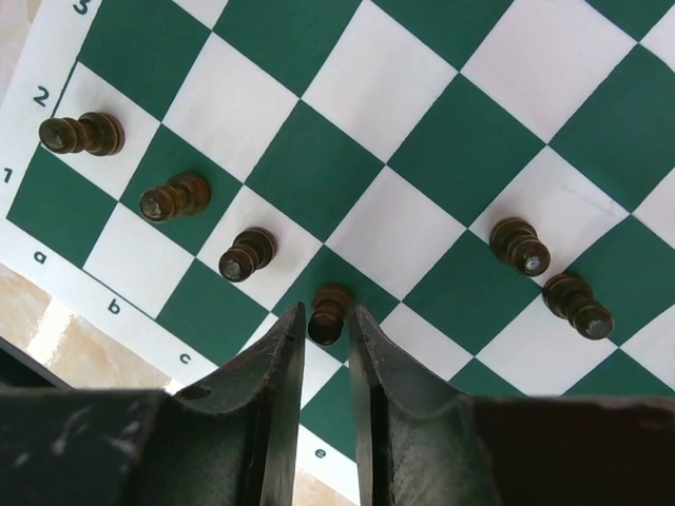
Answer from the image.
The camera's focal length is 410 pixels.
the camera and the board at pixel (422, 227) less than 9 inches apart?
A. Yes
B. No

A. Yes

Compute the norm of the vector from the spot at pixel (373, 56) to the spot at pixel (203, 197).
A. 3 inches
B. 2 inches

A. 3 inches

Find the depth of the spot at pixel (405, 308).
A. 3 inches
B. 1 inch
C. 6 inches
D. 13 inches

C. 6 inches

Say which is more distant from the camera: the spot at pixel (359, 342) or the spot at pixel (203, 197).
A. the spot at pixel (359, 342)
B. the spot at pixel (203, 197)

B. the spot at pixel (203, 197)

